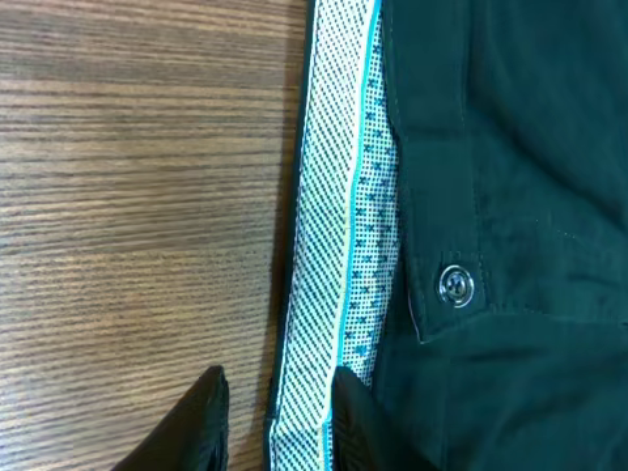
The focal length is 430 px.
What's the camera depth reading for the spot at (377, 122) in cm? A rough figure will do.
14
Given the spot at (80, 449) and the spot at (590, 200), return the one closer to the camera.
spot at (80, 449)
Distance, the spot at (46, 378) to the spot at (138, 186) in cm? A rough figure will do.
5
Is the spot at (503, 189) in excess of 36 cm from the lens? Write 1 for yes and 0 for no.
0
What's the distance to the spot at (46, 378) from the camera position in cm? A rough figure will do.
10
I'd like the distance from the camera to the spot at (1, 183). [cm] A rough figure will do.
9
The spot at (503, 189) to the spot at (590, 200), how far in cm? A rough figure will do.
5
Taking depth into account, what's the distance between the spot at (80, 449) and the spot at (1, 183) in cm? A rough figure will do.
7
